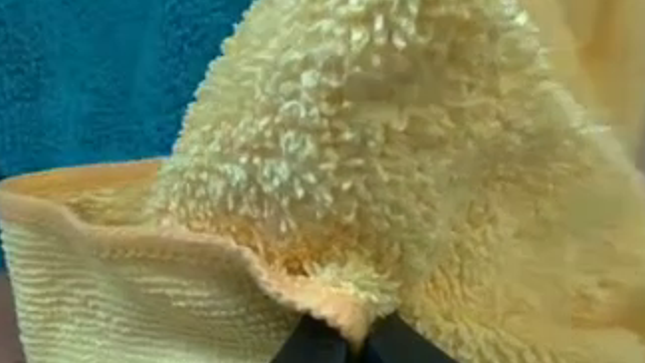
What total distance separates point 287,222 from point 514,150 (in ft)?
0.134

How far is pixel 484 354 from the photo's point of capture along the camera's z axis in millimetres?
109

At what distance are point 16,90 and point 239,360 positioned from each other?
0.099m

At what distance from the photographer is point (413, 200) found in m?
0.104

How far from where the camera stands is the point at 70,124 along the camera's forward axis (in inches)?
6.41

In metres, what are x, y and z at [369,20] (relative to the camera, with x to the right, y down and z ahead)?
(0.007, -0.023, 0.098)

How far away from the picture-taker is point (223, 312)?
0.336ft

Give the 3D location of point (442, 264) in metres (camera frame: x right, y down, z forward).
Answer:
(0.020, 0.014, 0.109)

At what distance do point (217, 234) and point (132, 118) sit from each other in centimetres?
7.4

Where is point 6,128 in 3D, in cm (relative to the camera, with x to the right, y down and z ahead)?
(-8.0, -1.3, 16.0)

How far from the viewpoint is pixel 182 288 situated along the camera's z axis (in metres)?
0.104

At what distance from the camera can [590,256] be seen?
118mm

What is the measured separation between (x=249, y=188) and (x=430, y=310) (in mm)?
36

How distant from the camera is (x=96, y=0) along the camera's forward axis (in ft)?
0.534

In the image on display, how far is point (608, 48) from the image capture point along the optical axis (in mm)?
150

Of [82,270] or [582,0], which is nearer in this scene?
[82,270]

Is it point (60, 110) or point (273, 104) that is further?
point (60, 110)

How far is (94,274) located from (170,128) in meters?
0.062

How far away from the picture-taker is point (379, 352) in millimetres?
85
